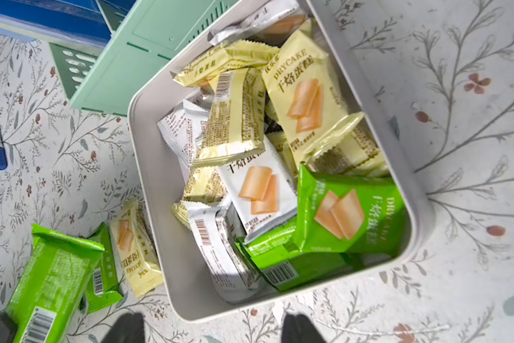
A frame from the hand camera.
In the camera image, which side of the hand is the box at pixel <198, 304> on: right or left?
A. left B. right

A.

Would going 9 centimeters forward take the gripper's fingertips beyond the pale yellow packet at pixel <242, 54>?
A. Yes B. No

B.

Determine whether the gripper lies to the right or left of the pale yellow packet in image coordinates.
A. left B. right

A.

